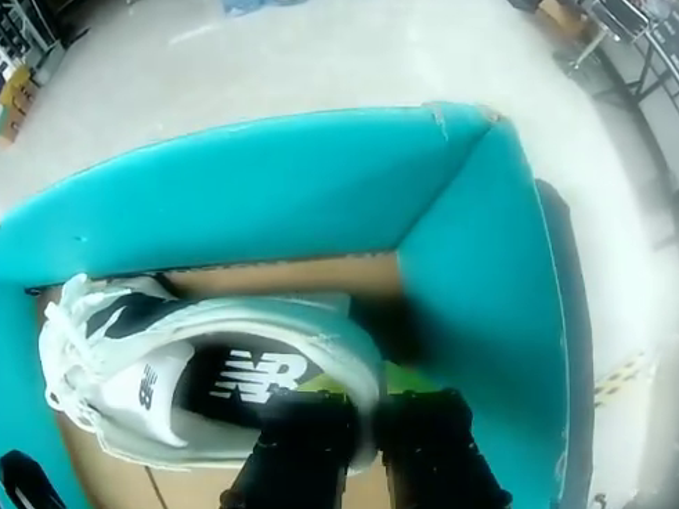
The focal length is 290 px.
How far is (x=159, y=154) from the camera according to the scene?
70 millimetres

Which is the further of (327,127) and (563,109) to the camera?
(563,109)

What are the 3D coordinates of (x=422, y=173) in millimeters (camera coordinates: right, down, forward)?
(27, -27, 92)

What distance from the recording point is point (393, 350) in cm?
18.9

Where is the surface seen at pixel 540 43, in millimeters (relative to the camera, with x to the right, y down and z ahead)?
(1312, -1467, 1240)

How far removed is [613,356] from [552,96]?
136.7 centimetres

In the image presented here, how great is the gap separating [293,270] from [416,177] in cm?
12.2

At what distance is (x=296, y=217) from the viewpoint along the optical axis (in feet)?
0.383

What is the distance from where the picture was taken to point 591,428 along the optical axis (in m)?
0.182

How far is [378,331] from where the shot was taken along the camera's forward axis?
192 millimetres

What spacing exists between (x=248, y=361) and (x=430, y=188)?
116 mm

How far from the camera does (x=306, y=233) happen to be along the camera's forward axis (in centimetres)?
13.4

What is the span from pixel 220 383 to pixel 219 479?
0.438 feet

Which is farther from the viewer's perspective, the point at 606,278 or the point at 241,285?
the point at 606,278

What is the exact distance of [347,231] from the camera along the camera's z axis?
5.41 inches

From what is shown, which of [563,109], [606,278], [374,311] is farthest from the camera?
[563,109]

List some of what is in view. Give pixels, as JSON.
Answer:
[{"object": "white sneaker", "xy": [147, 396]}, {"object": "teal shoebox", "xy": [284, 190]}]

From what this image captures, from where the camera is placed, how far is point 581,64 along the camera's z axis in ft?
4.104
